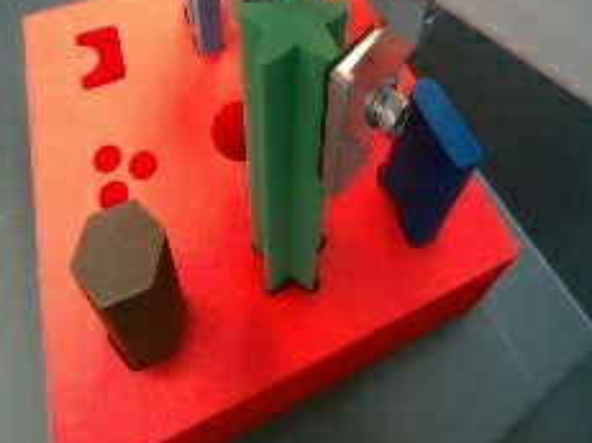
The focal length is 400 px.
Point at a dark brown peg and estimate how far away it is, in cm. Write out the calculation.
Location: (121, 262)
Endpoints: (92, 305), (172, 265)
Apparent size = sqrt((172 - 92)^2 + (305 - 265)^2) = 89 px
Real size ≈ 2.9 cm
Distance = focal length * real size / apparent size = 400 * 2.9 / 89 = 13.0 cm
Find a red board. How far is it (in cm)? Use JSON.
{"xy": [244, 357], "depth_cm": 17.7}
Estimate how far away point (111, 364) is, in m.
0.173
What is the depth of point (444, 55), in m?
0.300
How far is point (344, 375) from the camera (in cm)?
21.7
